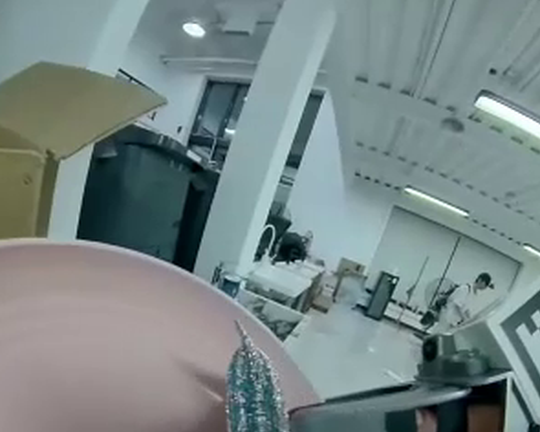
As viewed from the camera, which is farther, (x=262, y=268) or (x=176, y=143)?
(x=262, y=268)

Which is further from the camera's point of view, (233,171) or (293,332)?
(233,171)

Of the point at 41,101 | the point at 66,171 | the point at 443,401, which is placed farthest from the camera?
the point at 66,171

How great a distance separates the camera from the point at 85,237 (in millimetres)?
880

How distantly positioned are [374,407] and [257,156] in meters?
1.374

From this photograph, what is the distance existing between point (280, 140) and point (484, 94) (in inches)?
63.90

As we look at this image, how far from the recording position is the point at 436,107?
2754 mm

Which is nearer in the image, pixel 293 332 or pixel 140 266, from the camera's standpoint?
pixel 140 266

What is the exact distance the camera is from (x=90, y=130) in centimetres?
46.3

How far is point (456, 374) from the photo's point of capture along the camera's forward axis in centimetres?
13.1

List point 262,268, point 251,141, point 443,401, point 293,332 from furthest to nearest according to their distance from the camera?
point 262,268 → point 251,141 → point 293,332 → point 443,401

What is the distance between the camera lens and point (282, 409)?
0.255ft

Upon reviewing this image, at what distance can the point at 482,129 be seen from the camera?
2.610m

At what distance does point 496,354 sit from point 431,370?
5.9 centimetres

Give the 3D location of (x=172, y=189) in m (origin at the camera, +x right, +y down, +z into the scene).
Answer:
(-0.414, -0.127, 1.191)

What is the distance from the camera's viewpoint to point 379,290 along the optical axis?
498.9cm

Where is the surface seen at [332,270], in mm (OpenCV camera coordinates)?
(1261, 1046, 5426)

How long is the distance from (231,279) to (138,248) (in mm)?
403

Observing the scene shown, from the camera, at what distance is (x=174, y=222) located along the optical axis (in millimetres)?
1283

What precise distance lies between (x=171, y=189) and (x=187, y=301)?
1116 mm

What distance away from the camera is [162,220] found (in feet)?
3.786

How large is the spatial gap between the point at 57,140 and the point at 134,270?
0.481 meters

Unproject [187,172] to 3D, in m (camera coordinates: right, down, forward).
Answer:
(-0.373, -0.208, 1.284)
